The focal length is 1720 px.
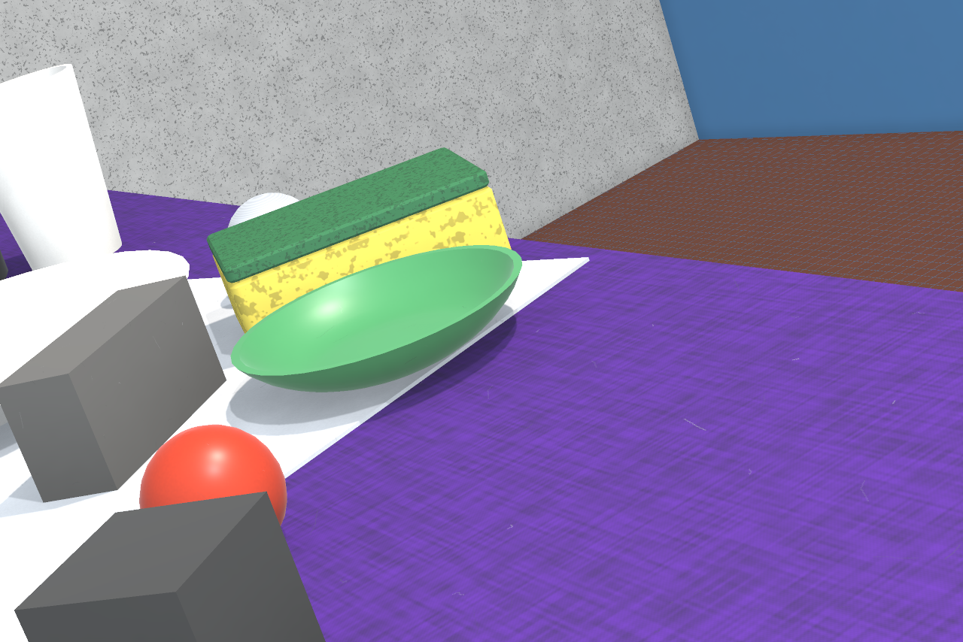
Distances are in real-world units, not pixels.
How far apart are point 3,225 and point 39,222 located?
0.709 feet

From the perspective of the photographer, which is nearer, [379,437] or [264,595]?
[264,595]

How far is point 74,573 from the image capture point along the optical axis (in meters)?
0.385

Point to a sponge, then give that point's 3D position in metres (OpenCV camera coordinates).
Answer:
(355, 231), at (-0.047, -0.033, 0.636)

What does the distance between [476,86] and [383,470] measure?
3.640m

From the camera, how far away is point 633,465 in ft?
1.482

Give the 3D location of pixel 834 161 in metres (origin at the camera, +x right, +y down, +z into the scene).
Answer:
(0.819, -0.371, 3.985)

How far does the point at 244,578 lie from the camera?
38.2cm

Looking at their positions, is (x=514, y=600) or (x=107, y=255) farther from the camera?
(x=107, y=255)

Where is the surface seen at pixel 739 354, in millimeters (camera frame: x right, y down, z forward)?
(75, 10, 500)

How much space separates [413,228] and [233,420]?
0.107m

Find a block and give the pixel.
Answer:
(111,389)

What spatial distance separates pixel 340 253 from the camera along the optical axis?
25.06 inches

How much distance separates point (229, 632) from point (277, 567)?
0.025 metres

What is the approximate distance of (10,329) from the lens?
2.573 feet

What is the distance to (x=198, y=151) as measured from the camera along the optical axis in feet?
11.970

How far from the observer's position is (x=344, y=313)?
2.055 ft

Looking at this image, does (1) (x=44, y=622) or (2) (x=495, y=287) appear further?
(2) (x=495, y=287)

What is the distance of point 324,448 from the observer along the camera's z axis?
534mm
